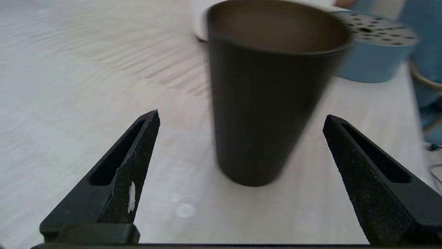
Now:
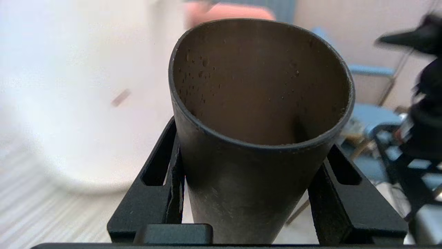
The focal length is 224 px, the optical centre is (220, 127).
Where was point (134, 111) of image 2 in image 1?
out of view
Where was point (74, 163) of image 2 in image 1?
hidden
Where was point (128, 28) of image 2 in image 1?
out of view
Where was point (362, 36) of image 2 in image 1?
out of view
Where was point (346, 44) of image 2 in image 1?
out of view
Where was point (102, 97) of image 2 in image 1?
out of view
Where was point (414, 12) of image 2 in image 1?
out of view
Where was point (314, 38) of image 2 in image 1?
on the gripper
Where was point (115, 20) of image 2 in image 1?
out of view
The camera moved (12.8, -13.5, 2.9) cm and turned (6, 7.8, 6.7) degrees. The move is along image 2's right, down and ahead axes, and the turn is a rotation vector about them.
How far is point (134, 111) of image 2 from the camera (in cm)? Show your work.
Same point in image 1: out of view, so can't triangulate
Estimated depth ~ 24.3 cm
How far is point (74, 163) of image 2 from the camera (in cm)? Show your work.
Same point in image 1: hidden, so can't triangulate
Estimated depth ~ 28.6 cm
